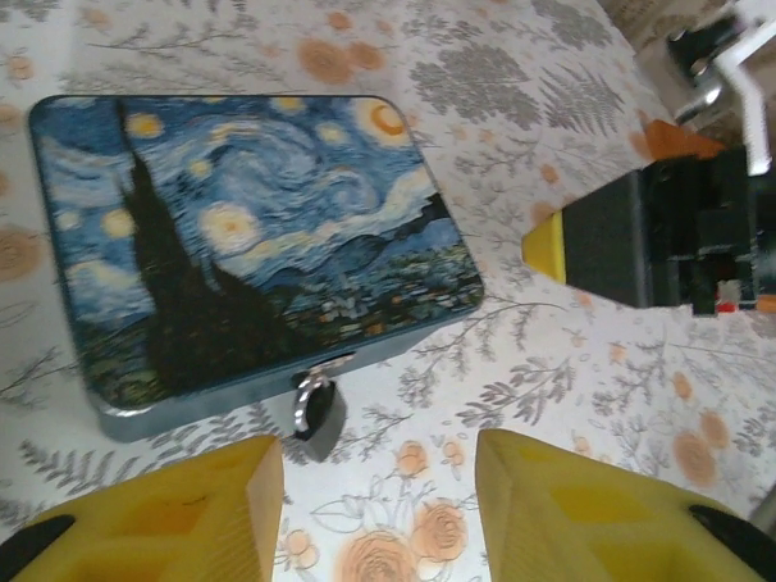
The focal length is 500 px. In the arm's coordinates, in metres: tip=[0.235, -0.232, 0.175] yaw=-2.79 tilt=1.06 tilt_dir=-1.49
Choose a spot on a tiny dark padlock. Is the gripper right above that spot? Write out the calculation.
Tiny dark padlock: at (316, 407)
Going straight down, the gripper lands at: (226, 525)
Offset right in the picture ≈ 0.029 m
Offset up in the picture ≈ 0.048 m
Picture right, in the arm's axes = (cos(yaw), sin(yaw)) = (cos(-2.79), sin(-2.79)) = (-0.939, -0.344)
Picture up, in the arm's axes = (-sin(yaw), cos(yaw)) = (0.344, -0.939)
Move = offset right × picture right + offset up × picture up = 0.029 × (-0.939, -0.344) + 0.048 × (0.344, -0.939) = (-0.011, -0.055) m
Target = tip + move = (0.235, -0.232) + (-0.011, -0.055) = (0.224, -0.287) m
Distance to move = √((-0.011)² + (-0.055)²) = 0.056 m
Lined up (within 0.02 m)? 0.056 ≥ 0.02, so no
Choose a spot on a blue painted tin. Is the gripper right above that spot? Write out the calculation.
Blue painted tin: at (245, 241)
Going straight down, the gripper lands at: (226, 525)
Offset right in the picture ≈ -0.020 m (measured parallel to the ground, though from here the point appears right of the landing spot)
Offset up in the picture ≈ 0.095 m
Picture right, in the arm's axes = (cos(yaw), sin(yaw)) = (cos(-2.79), sin(-2.79)) = (-0.939, -0.344)
Picture up, in the arm's axes = (-sin(yaw), cos(yaw)) = (0.344, -0.939)
Move = offset right × picture right + offset up × picture up = -0.020 × (-0.939, -0.344) + 0.095 × (0.344, -0.939) = (0.051, -0.082) m
Target = tip + move = (0.235, -0.232) + (0.051, -0.082) = (0.286, -0.314) m
Distance to move = √(0.051² + (-0.082)²) = 0.097 m
Lined up (within 0.02 m)? 0.097 ≥ 0.02, so no
